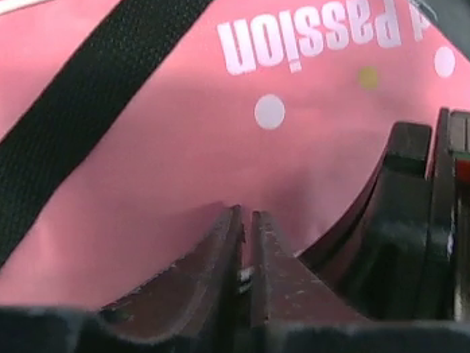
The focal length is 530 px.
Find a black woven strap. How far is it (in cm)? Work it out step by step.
Pixel: (94, 88)
Opposite edges: (73, 54), (129, 103)
Apparent span = √((129 - 73)² + (103 - 54)²) = 74 px
Physical span ≈ 2.0 cm
Distance = focal length · physical span / apparent span = 530 · 2.0 / 74 = 14.3 cm
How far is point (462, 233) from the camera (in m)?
0.12
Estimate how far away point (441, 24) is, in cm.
9.3
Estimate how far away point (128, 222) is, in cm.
15.5
